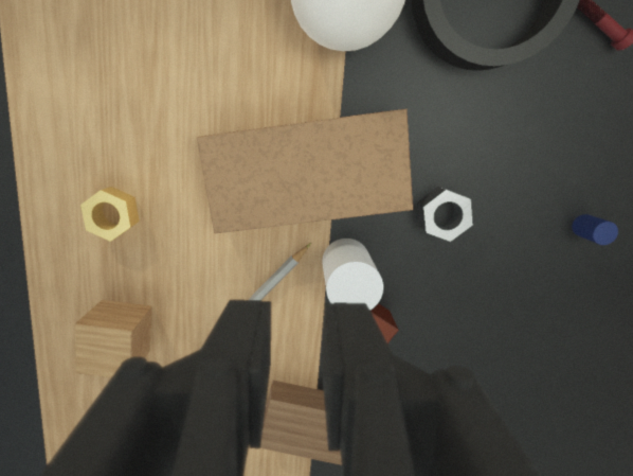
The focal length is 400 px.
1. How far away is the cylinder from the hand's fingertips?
0.151 metres.
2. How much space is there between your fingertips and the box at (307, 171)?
0.166 metres.
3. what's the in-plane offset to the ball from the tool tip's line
Right: 0.024 metres and up: 0.111 metres.
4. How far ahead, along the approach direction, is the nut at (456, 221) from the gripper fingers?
0.185 metres.
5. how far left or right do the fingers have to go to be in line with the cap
Right: 0.202 metres.
